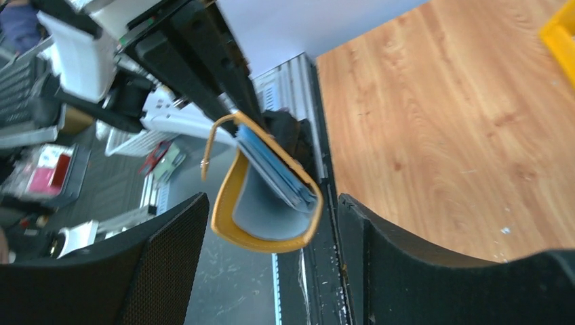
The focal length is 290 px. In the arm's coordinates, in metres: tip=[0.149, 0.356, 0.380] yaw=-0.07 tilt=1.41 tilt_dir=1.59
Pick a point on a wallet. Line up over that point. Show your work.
Wallet: pixel (266, 214)
Spot straight below the gripper: (302, 218)
Gap right in the picture ≈ -0.018 m
Gap up in the picture ≈ 0.001 m
Picture right, in the arm's axes = (cos(yaw), sin(yaw)) = (cos(-0.07), sin(-0.07)) = (0.998, -0.070)
Picture up, in the arm's axes = (-sin(yaw), cos(yaw)) = (0.070, 0.998)
Move = gap right × picture right + gap up × picture up = -0.018 × (0.998, -0.070) + 0.001 × (0.070, 0.998) = (-0.018, 0.002) m
Target = tip + move = (0.149, 0.356) + (-0.018, 0.002) = (0.131, 0.358) m
Distance to move = √((-0.018)² + 0.002²) = 0.018 m
Lined up already (within 0.02 m)? 0.018 < 0.02, so yes
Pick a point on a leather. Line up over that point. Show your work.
Leather: pixel (226, 228)
Spot straight below the gripper: (302, 218)
Gap right in the picture ≈ -0.032 m
Gap up in the picture ≈ -0.009 m
Picture right, in the arm's axes = (cos(yaw), sin(yaw)) = (cos(-0.07), sin(-0.07)) = (0.998, -0.070)
Picture up, in the arm's axes = (-sin(yaw), cos(yaw)) = (0.070, 0.998)
Move = gap right × picture right + gap up × picture up = -0.032 × (0.998, -0.070) + (-0.009) × (0.070, 0.998) = (-0.033, -0.007) m
Target = tip + move = (0.149, 0.356) + (-0.033, -0.007) = (0.116, 0.349) m
Distance to move = √((-0.033)² + (-0.007)²) = 0.034 m
Lined up already (within 0.02 m)? 0.034 ≥ 0.02, so no
